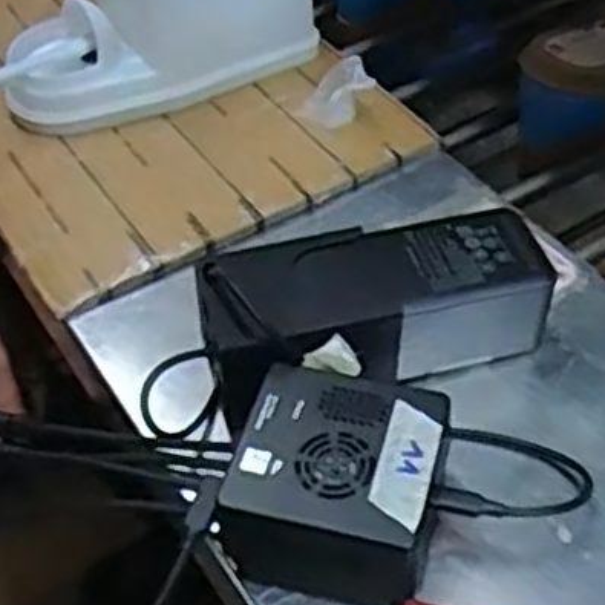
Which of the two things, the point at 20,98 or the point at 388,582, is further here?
the point at 20,98

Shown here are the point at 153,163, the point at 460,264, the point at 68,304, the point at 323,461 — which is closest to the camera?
the point at 323,461

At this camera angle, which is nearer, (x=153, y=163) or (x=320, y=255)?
(x=320, y=255)

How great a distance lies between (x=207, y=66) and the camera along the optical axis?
623mm

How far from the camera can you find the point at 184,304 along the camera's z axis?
0.529m

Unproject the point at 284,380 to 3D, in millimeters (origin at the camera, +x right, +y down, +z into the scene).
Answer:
(-8, 32, 419)

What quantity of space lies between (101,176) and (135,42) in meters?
0.089

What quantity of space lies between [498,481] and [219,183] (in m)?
0.233

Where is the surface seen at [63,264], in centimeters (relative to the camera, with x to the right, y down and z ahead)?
(-12.6, -2.0, 53.6)

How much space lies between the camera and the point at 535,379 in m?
0.481

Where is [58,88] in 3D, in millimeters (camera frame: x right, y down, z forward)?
(-145, -128, 603)

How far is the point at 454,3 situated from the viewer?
77.7cm

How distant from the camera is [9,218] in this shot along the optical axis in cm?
56.5

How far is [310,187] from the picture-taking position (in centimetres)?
56.9

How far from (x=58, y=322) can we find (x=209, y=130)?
157 millimetres

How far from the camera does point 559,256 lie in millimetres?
523

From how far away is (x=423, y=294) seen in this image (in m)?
0.444

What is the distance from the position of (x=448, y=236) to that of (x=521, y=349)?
0.064 meters

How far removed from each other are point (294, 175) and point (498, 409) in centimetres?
18.3

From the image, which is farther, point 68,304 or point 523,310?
point 68,304

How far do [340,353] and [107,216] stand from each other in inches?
7.54

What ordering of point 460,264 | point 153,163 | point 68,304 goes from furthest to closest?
point 153,163
point 68,304
point 460,264

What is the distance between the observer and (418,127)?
0.606 metres
